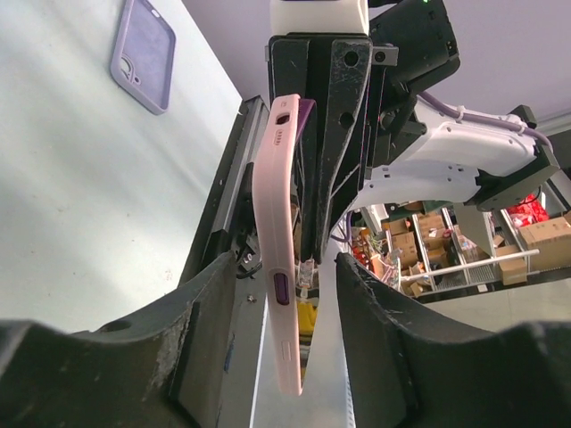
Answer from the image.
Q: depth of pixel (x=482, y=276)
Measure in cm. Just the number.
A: 411.7
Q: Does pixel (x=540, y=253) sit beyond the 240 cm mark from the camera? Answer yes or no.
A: yes
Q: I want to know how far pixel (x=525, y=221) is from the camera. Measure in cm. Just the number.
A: 404.1
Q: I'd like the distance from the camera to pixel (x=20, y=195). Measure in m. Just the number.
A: 0.244
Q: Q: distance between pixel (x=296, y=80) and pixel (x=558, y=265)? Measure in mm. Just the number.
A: 4933
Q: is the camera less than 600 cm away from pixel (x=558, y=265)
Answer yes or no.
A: yes
